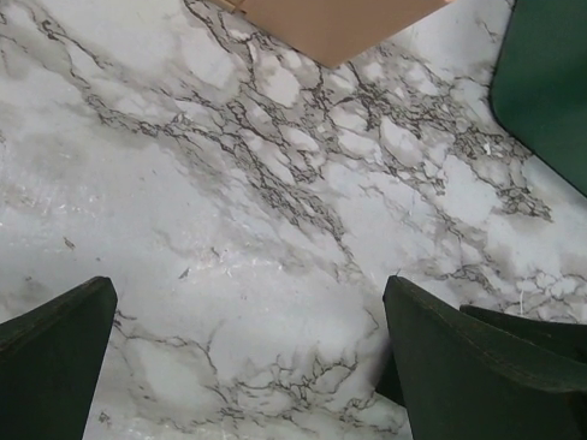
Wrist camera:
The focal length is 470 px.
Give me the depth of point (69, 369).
11.2 cm
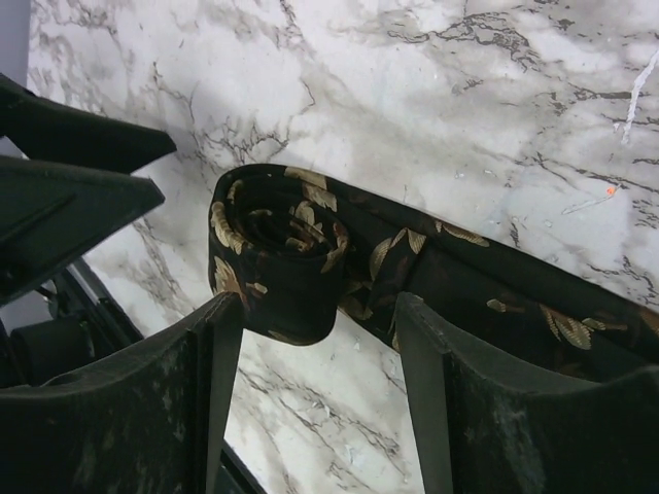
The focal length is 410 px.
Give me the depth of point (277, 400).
26.3 cm
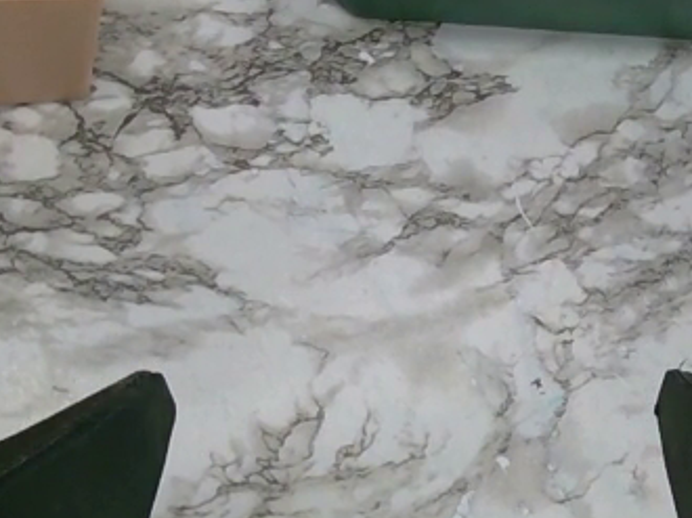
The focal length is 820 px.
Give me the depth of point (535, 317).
44.0 cm
